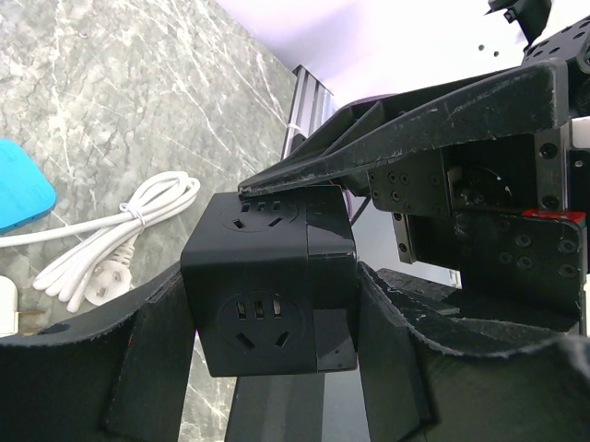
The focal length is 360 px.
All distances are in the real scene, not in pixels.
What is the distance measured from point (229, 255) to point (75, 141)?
0.953ft

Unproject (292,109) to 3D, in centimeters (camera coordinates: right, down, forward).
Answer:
(-0.2, -19.5, 61.4)

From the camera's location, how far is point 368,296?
115 millimetres

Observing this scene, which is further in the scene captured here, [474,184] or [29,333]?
[29,333]

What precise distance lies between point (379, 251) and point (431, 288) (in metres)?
0.46

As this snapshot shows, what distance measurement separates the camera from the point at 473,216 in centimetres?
15.6

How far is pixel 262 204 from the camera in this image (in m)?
0.15

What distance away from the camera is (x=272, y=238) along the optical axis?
0.400 ft

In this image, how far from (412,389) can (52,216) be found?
12.32 inches

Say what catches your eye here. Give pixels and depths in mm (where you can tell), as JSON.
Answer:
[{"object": "plastic socket block", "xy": [267, 267], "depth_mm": 116}, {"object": "bundled white cord", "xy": [139, 217]}, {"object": "small white plug", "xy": [95, 277], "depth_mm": 266}]

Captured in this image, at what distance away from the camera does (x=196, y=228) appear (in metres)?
0.13

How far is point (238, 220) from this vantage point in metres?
0.14

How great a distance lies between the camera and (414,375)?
7.3cm

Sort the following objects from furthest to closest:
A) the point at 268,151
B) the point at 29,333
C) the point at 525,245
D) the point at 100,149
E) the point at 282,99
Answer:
the point at 282,99 > the point at 268,151 > the point at 100,149 > the point at 29,333 > the point at 525,245

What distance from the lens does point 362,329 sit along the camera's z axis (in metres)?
0.13

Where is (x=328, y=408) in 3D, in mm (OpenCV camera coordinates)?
(40, 213, 413)

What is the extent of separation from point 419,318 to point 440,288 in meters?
0.10

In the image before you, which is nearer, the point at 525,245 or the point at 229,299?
the point at 229,299
